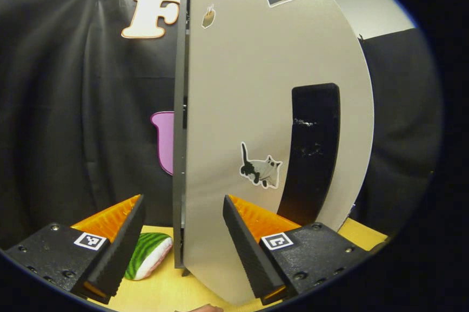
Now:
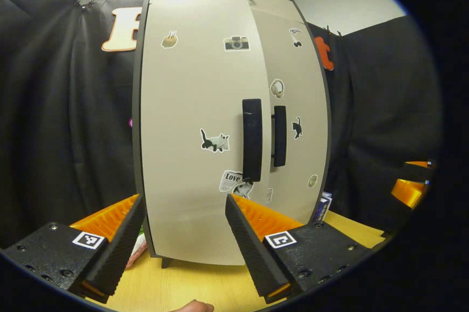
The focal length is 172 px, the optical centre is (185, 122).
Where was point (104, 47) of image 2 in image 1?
[124, 33]
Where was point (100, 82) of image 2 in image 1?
[119, 73]
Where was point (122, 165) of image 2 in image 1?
[141, 166]
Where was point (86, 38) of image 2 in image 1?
[102, 24]
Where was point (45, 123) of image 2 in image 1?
[54, 118]
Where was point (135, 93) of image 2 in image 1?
[179, 86]
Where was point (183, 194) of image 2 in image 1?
hidden
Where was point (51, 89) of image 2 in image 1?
[62, 79]
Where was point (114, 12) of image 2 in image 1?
out of view
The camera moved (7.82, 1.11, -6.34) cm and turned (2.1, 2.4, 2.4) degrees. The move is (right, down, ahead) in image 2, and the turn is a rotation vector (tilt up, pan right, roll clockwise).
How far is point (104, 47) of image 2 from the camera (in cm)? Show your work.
In image 1: (124, 33)
Lens distortion: too large to triangulate
Depth by eye ≈ 66.4 cm
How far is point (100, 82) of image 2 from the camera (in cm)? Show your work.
In image 1: (119, 73)
Lens distortion: too large to triangulate
Depth by eye ≈ 67.7 cm
